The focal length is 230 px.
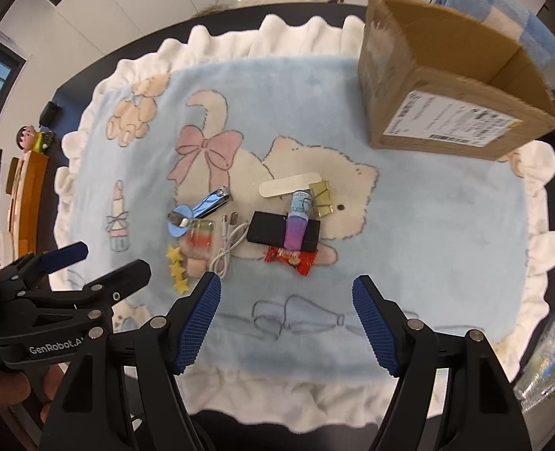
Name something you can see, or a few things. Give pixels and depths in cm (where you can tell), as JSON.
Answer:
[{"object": "red candy", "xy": [292, 259], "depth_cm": 21.8}, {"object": "small glass jar", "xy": [200, 242]}, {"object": "open cardboard box", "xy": [450, 84], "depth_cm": 9.5}, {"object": "black box", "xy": [269, 231], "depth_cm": 22.7}, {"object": "blue plush mat", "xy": [434, 242], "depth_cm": 20.5}, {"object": "nail file", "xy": [290, 184], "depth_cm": 23.0}]

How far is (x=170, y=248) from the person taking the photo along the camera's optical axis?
0.249 meters

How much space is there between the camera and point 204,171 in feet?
0.828

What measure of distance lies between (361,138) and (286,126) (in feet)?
0.277

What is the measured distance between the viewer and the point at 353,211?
0.733ft

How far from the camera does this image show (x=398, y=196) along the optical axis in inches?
8.51

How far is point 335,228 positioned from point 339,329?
10.6cm

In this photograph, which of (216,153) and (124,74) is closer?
(216,153)

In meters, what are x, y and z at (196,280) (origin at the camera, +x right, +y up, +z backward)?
(-0.091, -0.062, -0.243)

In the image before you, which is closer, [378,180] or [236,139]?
[378,180]

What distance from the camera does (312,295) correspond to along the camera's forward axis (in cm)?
22.3

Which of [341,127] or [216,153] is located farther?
[216,153]

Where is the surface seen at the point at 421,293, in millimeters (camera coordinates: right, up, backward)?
(152, -74, -203)

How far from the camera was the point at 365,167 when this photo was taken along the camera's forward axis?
224 mm

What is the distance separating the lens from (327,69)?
23.6cm

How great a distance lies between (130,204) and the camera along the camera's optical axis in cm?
26.3

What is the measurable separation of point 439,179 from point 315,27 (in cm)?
26.6

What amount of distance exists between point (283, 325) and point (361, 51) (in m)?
0.304
